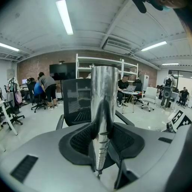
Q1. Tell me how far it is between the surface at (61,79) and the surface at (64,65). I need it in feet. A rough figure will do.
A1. 2 ft

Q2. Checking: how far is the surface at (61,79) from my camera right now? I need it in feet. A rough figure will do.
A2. 7 ft

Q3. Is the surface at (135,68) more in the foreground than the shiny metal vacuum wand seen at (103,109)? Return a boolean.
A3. False

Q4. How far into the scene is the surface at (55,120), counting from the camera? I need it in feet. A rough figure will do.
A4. 4 ft

